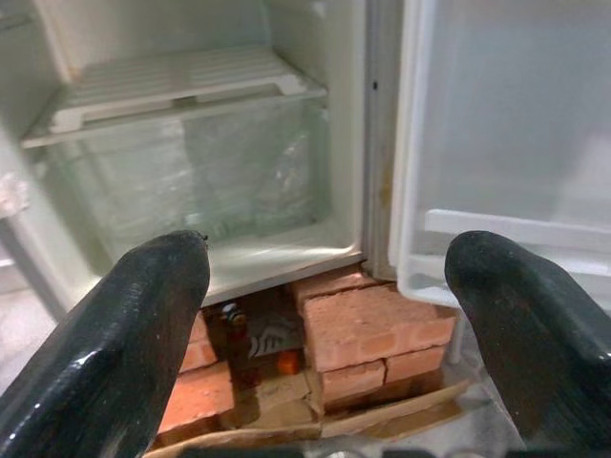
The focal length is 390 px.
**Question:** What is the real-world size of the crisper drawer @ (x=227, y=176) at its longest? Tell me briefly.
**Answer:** Best guess, 346 millimeters.

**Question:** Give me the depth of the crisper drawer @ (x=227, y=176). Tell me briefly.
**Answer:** 566 millimeters.

